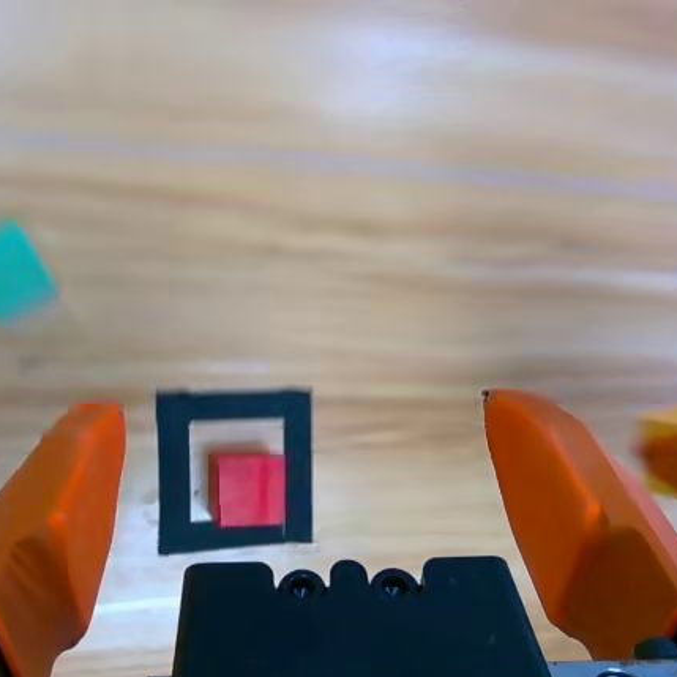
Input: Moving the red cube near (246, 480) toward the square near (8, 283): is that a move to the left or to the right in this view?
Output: left
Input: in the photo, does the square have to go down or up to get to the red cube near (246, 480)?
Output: down
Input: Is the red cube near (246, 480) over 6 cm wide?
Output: no
